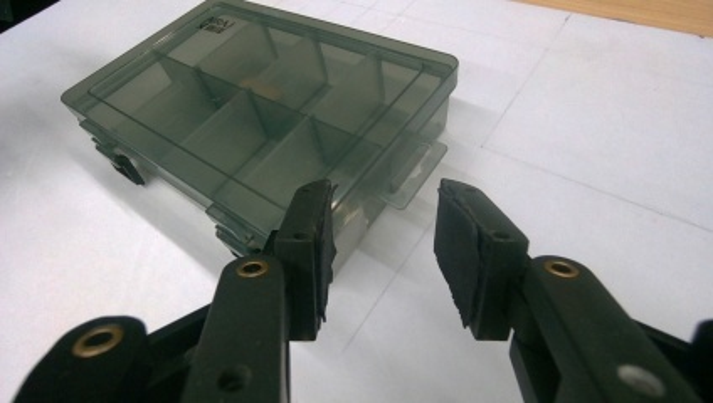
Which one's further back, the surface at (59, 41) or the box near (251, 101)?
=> The surface at (59, 41).
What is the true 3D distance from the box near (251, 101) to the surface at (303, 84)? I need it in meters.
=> 0.045 m.
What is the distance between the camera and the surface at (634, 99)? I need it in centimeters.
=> 21.6 cm.
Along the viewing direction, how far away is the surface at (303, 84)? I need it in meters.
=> 0.241 m.
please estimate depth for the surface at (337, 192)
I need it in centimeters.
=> 15.0 cm.
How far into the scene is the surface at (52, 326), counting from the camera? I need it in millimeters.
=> 185 mm.
